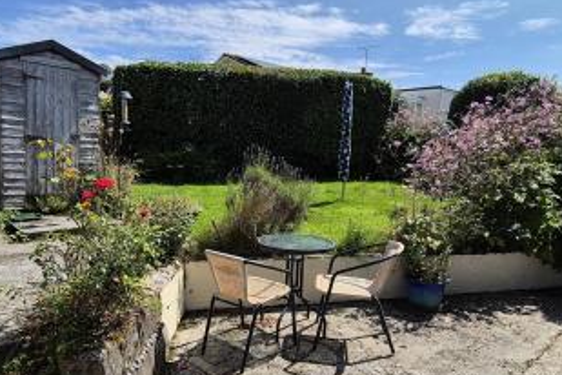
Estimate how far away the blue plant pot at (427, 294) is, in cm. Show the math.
Endpoints: (405, 292), (444, 292)
Physical span ≈ 39.7 cm
Span in pixels = 444 - 405 = 39 px
Focal length ≈ 470 px
Distance from the camera = focal length * physical span / span in pixels = 470 * 39.7 / 39 = 478.4 cm
